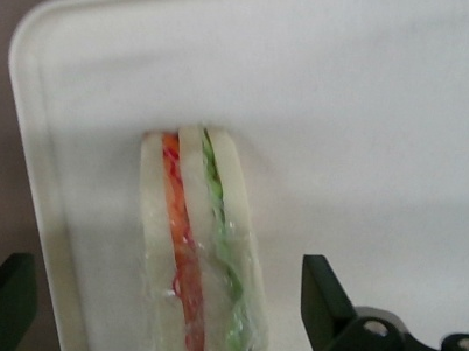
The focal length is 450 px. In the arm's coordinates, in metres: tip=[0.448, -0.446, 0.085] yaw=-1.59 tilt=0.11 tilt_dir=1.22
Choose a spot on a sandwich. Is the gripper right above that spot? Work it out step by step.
Sandwich: at (204, 278)
Where the gripper would land: (187, 221)
Error right in the image ≈ 0.007 m
Error up in the image ≈ -0.024 m
Image right, in the arm's axes = (cos(yaw), sin(yaw)) = (cos(-1.59), sin(-1.59)) = (-0.019, -1.000)
Image up, in the arm's axes = (-sin(yaw), cos(yaw)) = (1.000, -0.019)
Move = error right · image right + error up · image up = 0.007 · (-0.019, -1.000) + (-0.024) · (1.000, -0.019) = (-0.024, -0.007) m
Target = tip + move = (0.448, -0.446) + (-0.024, -0.007) = (0.424, -0.453) m
Length of the move = √((-0.024)² + (-0.007)²) = 0.025 m
Lined up (within 0.02 m)? 0.025 ≥ 0.02, so no
